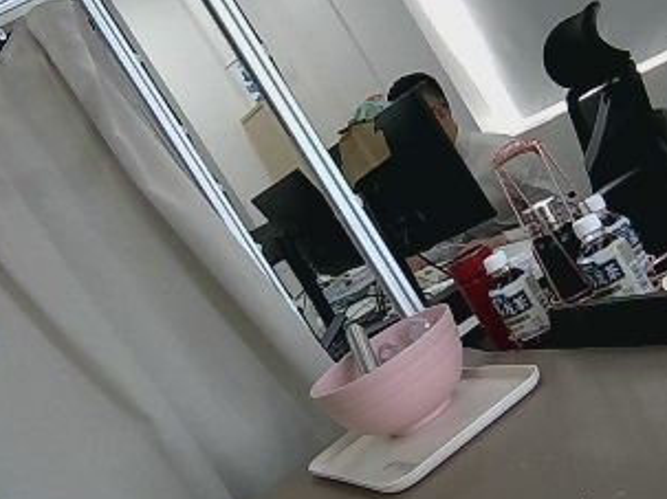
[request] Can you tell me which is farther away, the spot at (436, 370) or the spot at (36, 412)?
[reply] spot at (36, 412)
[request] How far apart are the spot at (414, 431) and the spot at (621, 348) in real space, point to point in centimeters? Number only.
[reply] 27.2
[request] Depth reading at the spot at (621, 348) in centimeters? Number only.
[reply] 101.9
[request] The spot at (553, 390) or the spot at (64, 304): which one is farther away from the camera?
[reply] spot at (64, 304)
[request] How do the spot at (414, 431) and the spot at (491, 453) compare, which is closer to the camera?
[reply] spot at (491, 453)
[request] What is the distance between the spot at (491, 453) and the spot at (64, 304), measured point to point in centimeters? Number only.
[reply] 112.3
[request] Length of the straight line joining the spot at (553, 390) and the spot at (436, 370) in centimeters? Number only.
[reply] 17.3
